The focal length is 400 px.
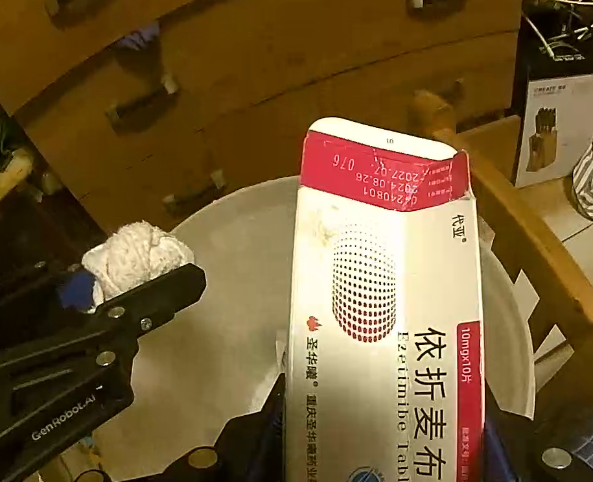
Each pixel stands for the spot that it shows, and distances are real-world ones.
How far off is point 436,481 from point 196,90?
0.512m

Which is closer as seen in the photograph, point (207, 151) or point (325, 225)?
point (325, 225)

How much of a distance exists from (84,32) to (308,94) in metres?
0.325

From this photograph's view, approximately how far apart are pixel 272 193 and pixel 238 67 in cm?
30.6

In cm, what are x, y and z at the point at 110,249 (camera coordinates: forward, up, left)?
(15.9, -0.2, 8.1)

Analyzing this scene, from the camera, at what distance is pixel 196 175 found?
0.589 meters

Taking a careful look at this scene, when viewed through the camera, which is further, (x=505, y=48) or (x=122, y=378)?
(x=505, y=48)

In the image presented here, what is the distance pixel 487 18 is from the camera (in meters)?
0.511

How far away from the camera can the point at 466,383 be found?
0.088 metres

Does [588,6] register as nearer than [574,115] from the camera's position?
Yes

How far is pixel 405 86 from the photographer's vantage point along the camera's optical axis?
0.583 m

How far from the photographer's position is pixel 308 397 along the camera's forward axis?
88mm

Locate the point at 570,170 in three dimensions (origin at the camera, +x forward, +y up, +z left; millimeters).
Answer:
(780, 187, -641)

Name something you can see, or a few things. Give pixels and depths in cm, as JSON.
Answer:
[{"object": "tablet box", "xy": [387, 343], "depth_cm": 9.6}]

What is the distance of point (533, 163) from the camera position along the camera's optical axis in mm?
759

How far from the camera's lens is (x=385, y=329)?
0.097 meters

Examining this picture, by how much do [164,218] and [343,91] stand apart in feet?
1.101

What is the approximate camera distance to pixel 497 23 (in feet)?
1.709
